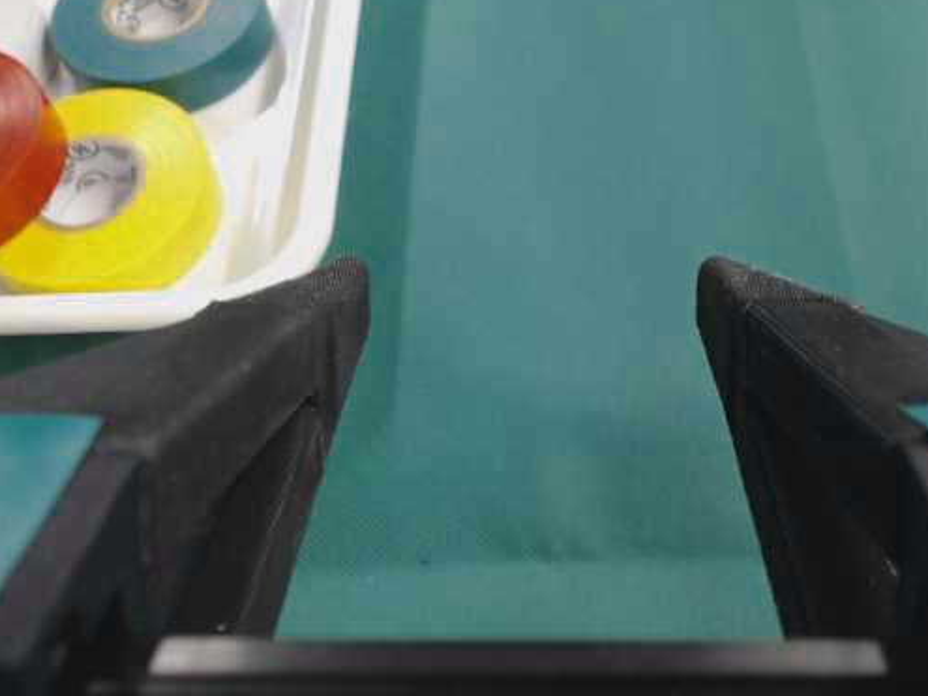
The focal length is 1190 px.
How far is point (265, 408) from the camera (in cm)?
13.1
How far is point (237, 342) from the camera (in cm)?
12.9
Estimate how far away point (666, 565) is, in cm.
29.8
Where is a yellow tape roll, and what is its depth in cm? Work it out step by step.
Position in the image: (134, 212)
Endpoints: (61, 181), (206, 247)
Apparent size = sqrt((206 - 61)**2 + (247 - 181)**2) = 159 px
Real size ~ 5.1 cm
Distance from the camera = focal length * real size / apparent size = 1190 * 5.1 / 159 = 38.2 cm
